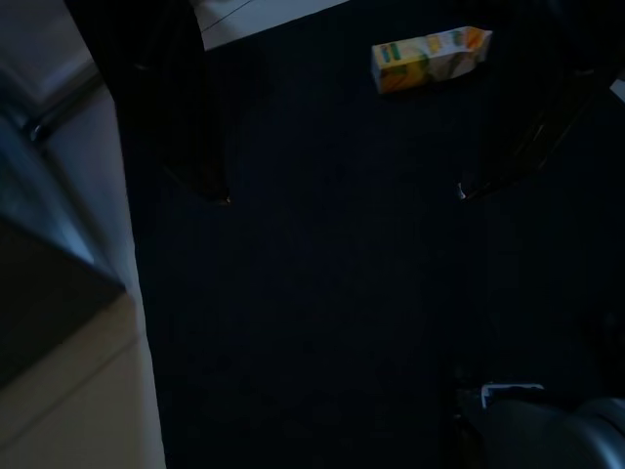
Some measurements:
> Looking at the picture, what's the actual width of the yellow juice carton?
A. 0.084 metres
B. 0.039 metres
A. 0.084 metres
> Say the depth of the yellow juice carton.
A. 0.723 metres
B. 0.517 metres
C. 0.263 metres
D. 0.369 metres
A. 0.723 metres
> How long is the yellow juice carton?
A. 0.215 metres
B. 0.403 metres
A. 0.215 metres
